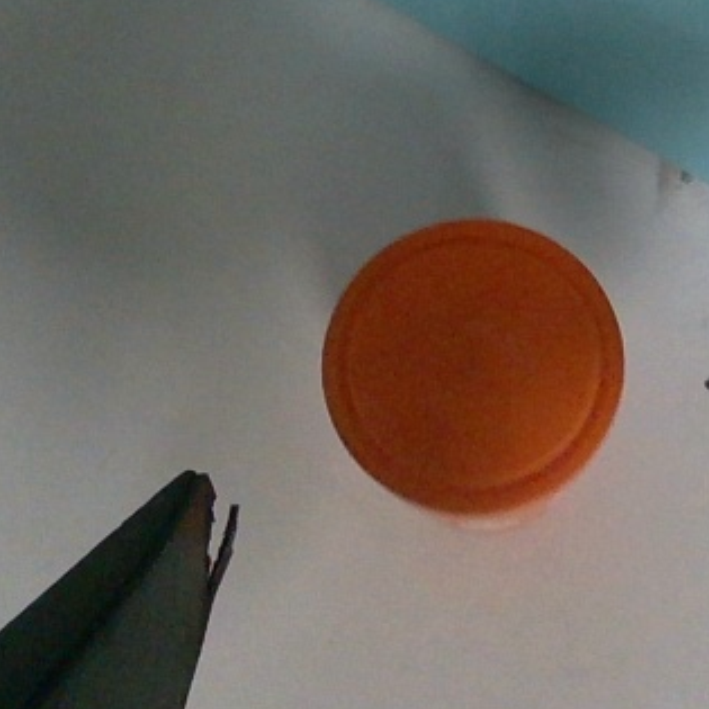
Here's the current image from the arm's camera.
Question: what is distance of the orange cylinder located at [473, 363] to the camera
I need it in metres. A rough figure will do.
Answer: ~0.14 metres

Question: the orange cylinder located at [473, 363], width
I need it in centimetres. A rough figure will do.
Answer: ~5 centimetres

